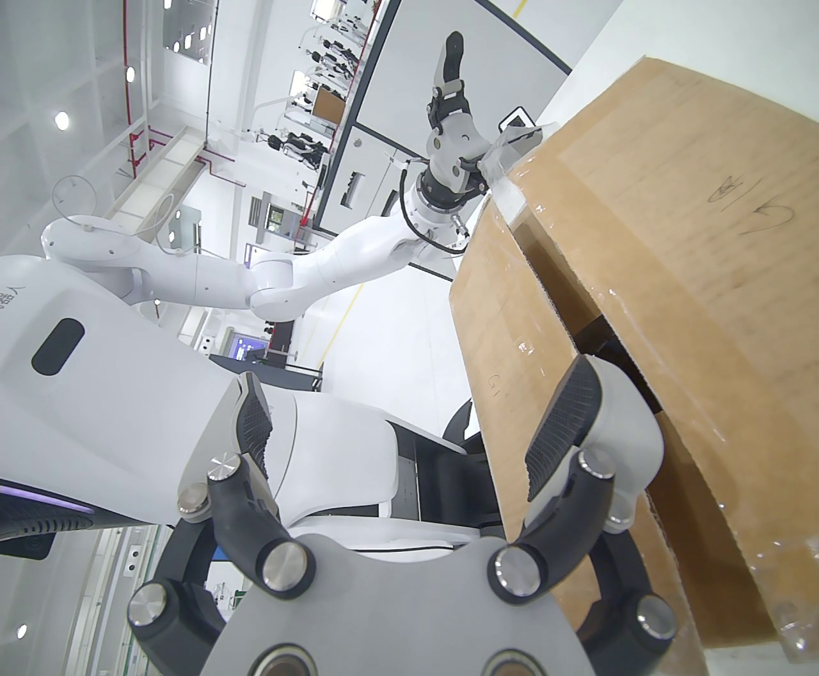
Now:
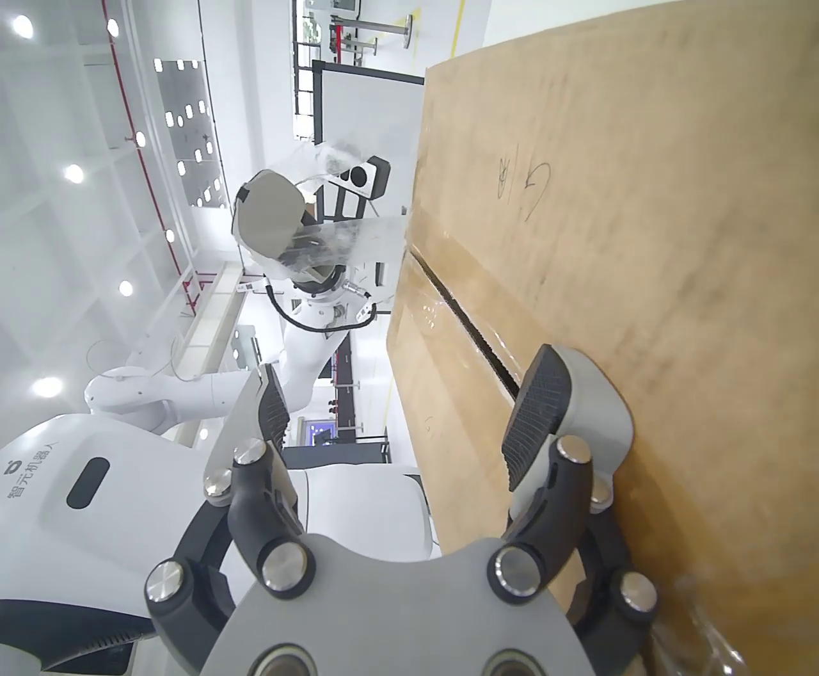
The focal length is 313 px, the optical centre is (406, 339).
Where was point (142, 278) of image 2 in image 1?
[84, 114]
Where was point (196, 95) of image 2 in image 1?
out of view
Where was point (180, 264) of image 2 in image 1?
[132, 111]
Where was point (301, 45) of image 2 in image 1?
out of view
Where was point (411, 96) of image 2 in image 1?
[495, 35]
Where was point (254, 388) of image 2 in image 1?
moved
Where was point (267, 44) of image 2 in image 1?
out of view
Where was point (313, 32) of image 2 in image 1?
out of view
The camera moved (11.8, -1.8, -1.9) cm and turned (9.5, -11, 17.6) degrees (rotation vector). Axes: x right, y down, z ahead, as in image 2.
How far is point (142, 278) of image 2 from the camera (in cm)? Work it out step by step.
In image 1: (84, 114)
Lens distortion: too large to triangulate
Depth by eye ~ 448.4 cm
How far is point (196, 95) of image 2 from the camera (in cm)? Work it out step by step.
In image 1: out of view, so can't triangulate
Depth by eye ~ 418.6 cm
